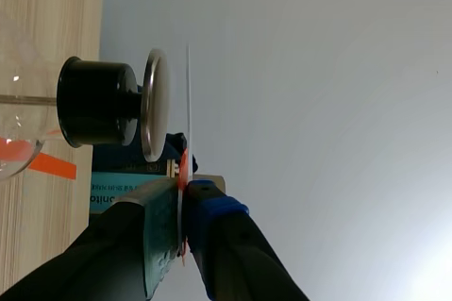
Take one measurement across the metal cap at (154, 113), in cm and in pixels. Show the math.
Actual size: about 4.6 cm
Opposite edges: (152, 162), (158, 49)
Apparent size = sqrt((158 - 152)^2 + (162 - 49)^2) = 113 px
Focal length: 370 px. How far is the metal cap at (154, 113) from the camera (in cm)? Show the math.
Distance = focal length * actual size / apparent size = 370 * 4.6 / 113 = 15.1 cm
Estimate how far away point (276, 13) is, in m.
0.901
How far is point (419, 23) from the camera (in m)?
0.905
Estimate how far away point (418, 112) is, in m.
1.037
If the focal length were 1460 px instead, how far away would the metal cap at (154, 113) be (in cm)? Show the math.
Distance = focal length * actual size / apparent size = 1460 * 4.6 / 113 = 59.4 cm
